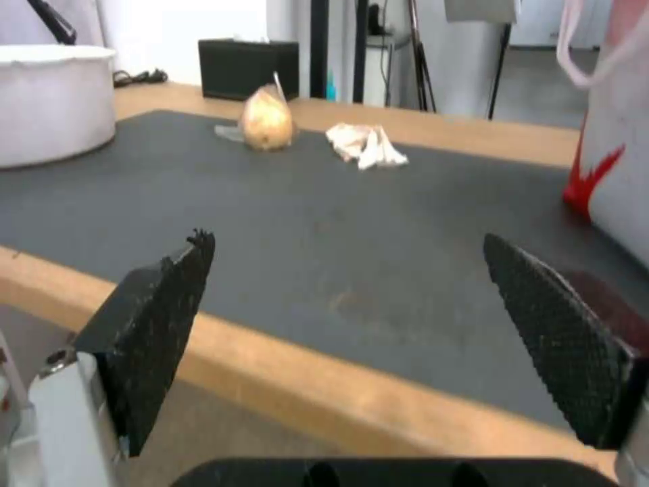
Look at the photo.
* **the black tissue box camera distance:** 74.0 cm.
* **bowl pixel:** (x=54, y=102)
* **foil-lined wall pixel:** Foil-lined wall not visible.
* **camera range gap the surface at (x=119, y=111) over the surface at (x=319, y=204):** 30.7 cm.
